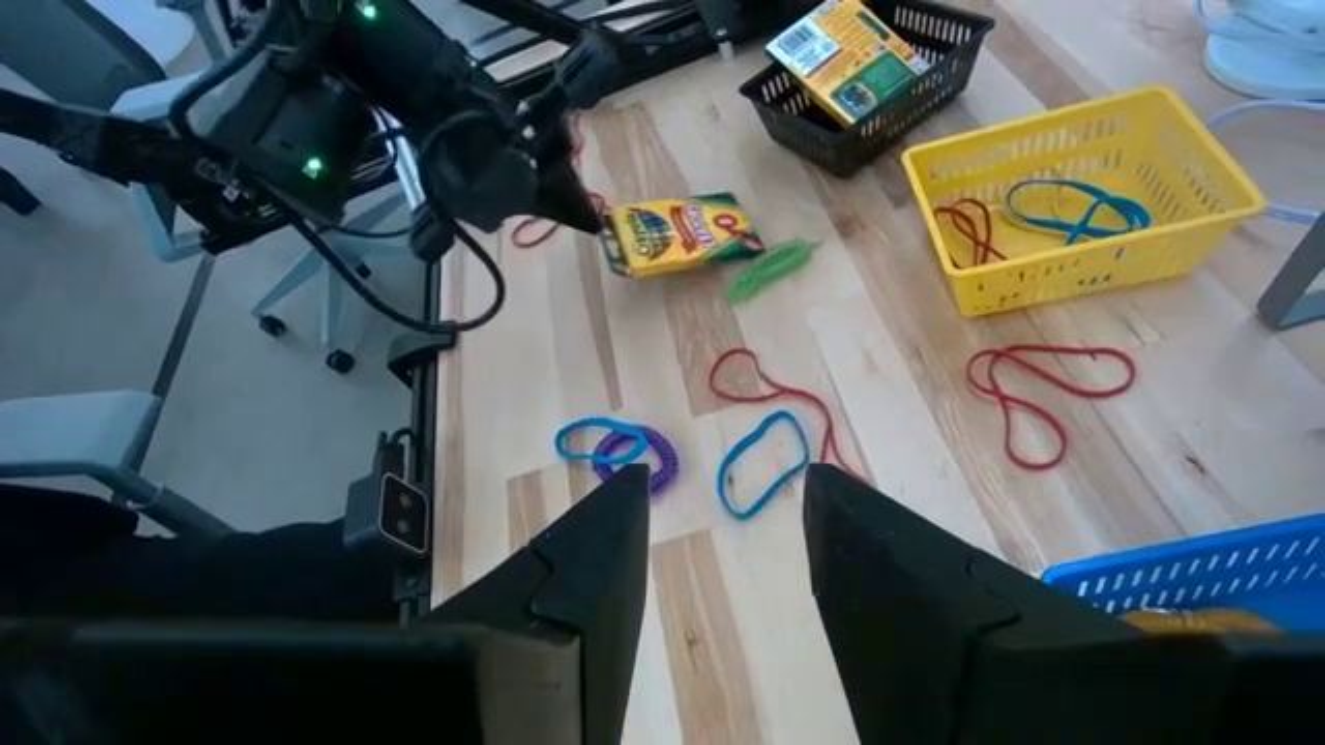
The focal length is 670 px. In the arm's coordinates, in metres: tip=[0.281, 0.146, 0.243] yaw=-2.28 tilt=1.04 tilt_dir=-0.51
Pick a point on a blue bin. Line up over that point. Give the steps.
Blue bin: at (1249, 568)
Where the gripper would land: (863, 740)
Offset right in the image ≈ 0.163 m
Offset up in the image ≈ 0.051 m
Image right, in the arm's axes = (cos(yaw), sin(yaw)) = (cos(-2.28), sin(-2.28)) = (-0.651, -0.759)
Image up, in the arm's axes = (-sin(yaw), cos(yaw)) = (0.759, -0.651)
Move = offset right · image right + offset up · image up = 0.163 · (-0.651, -0.759) + 0.051 · (0.759, -0.651) = (-0.067, -0.157) m
New position = tip + move = (0.281, 0.146) + (-0.067, -0.157) = (0.214, -0.011) m
Length of the move = √((-0.067)² + (-0.157)²) = 0.171 m
Lined up already (within 0.02 m)? 0.171 ≥ 0.02, so no
